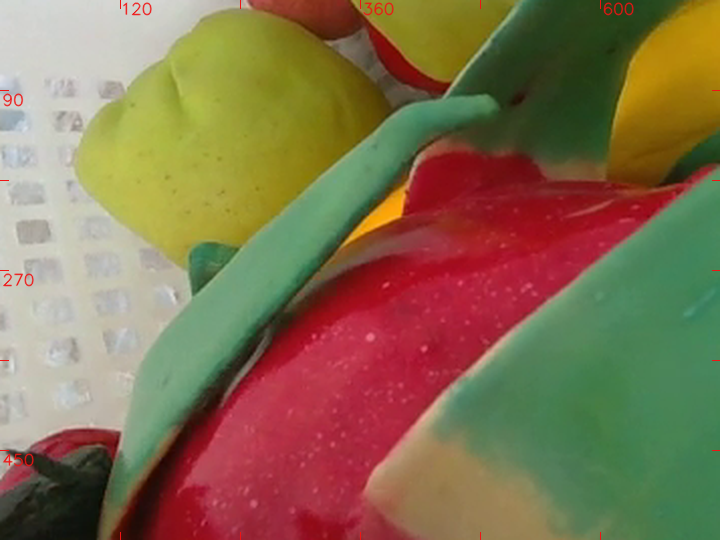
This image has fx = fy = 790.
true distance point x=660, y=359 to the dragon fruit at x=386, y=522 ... 1 in.
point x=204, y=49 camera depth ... 7 in.
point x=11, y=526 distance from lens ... 3 in.
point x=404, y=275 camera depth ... 3 in.
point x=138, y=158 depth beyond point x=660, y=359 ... 5 in.
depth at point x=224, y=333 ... 3 in.
